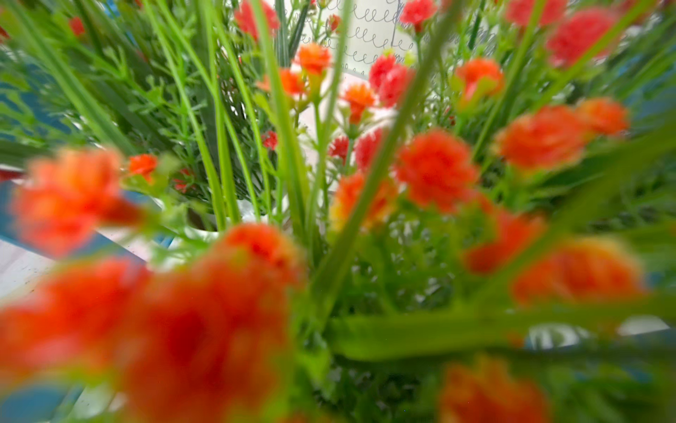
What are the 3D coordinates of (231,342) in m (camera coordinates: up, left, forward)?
(-0.028, 0.023, 0.053)

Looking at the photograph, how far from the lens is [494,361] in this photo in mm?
70

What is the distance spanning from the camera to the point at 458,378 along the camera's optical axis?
0.214 feet

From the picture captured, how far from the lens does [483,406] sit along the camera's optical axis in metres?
0.057

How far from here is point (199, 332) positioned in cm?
5.3

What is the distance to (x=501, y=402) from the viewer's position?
0.058 m

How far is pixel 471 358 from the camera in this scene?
7.2 cm

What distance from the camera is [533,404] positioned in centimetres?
6.0

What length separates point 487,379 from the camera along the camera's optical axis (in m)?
0.064

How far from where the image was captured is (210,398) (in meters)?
0.048
